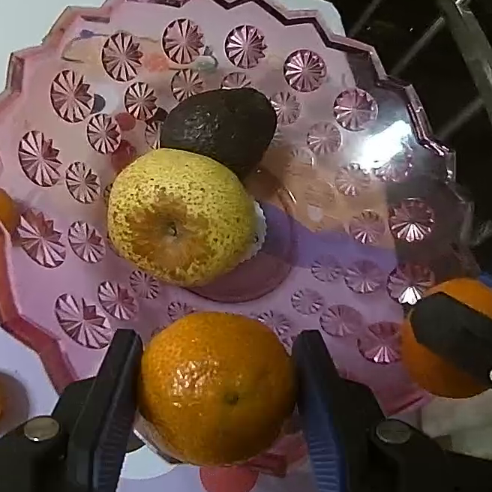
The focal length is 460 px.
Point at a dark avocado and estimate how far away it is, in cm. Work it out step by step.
Pixel: (221, 124)
Opposite edges: (176, 105), (270, 142)
Apparent size = sqrt((270 - 176)**2 + (142 - 105)**2) = 101 px
Physical size ~ 5.8 cm
Depth = focal length * physical size / apparent size = 460 * 5.8 / 101 = 26.4 cm
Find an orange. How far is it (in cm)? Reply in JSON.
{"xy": [217, 387], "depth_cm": 9.3}
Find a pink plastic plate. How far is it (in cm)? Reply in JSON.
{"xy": [371, 139], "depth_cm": 29.1}
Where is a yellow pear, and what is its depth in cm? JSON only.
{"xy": [180, 218], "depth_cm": 20.2}
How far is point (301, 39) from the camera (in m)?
0.287
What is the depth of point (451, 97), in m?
0.414
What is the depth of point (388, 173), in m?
0.286
